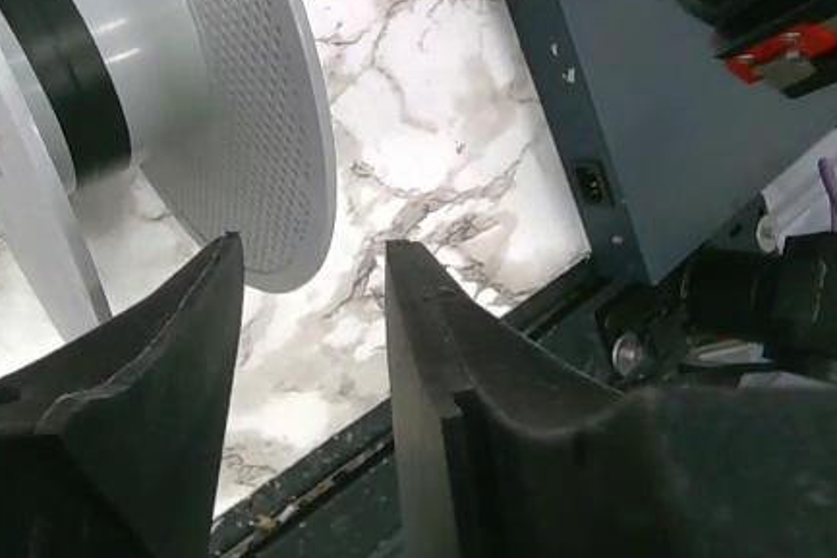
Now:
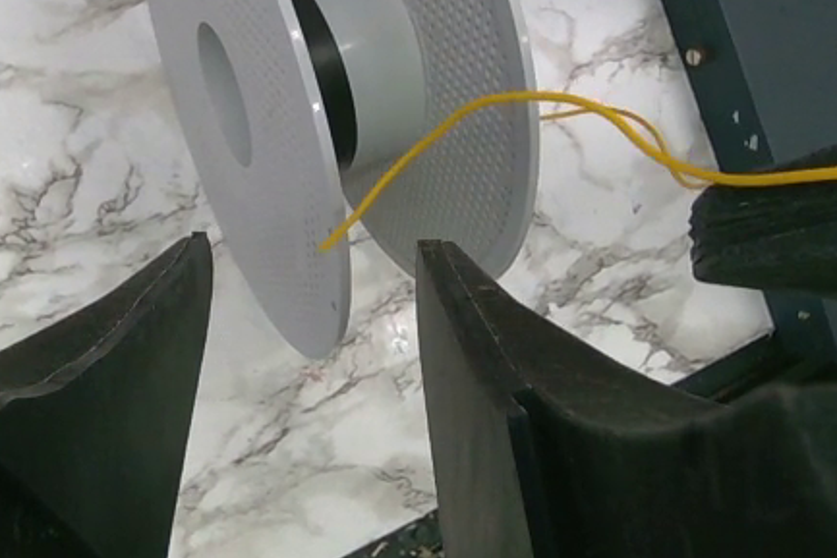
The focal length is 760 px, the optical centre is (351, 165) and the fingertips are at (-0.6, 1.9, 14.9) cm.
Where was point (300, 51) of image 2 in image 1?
[5, 64]
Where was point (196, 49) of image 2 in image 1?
out of view
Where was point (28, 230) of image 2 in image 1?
out of view
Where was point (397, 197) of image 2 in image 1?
[193, 179]
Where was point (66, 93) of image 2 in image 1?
out of view
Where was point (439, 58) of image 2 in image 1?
[214, 29]
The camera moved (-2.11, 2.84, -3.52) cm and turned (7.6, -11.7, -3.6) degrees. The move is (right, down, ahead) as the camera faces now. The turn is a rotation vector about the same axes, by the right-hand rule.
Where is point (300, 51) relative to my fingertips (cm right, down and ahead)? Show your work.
In image 1: (5, 64)
Lens distortion: small
Corrected for the turn = (5, 64) rotated by (-7.6, 11.7, 3.6) degrees = (184, 154)
Parallax in x = 184 − 300 = -116 px
Pixels from centre = 184 − 351 = -167 px
Depth = (focal length × move right − pixels from centre × move ahead) ÷ parallax = (760 × (-2.11) − (-167) × (-3.52)) ÷ (-116) = (-1603.6 − 587.84) ÷ (-116) = -2191.44 ÷ (-116) = 18.9 cm
Right of the camera = (x − centre x) × depth ÷ focal length = (300 − 351) × 18.9 ÷ 760 = -1.3 cm
Down from the camera = (y − centre y) × depth ÷ focal length = (51 − 165) × 18.9 ÷ 760 = -2.8 cm
Offset = (right, down, depth) − fingertips = (-1.3, -2.8, 18.9) − (-0.6, 1.9, 14.9) = (-0.7, -4.7, 4.0) cm
Between the fingers? no
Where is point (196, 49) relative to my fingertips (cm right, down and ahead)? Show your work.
In image 1: out of view, so can't triangulate
Depth by eye ≈ 28.3 cm
Right of the camera = (x − centre x) × depth ÷ focal length = (196 − 351) × 28.3 ÷ 760 = -5.8 cm
Down from the camera = (y − centre y) × depth ÷ focal length = (49 − 165) × 28.3 ÷ 760 = -4.3 cm
Offset = (right, down, depth) − fingertips = (-5.8, -4.3, 28.3) − (-0.6, 1.9, 14.9) = (-5.2, -6.2, 13.4) cm
Between the fingers? no
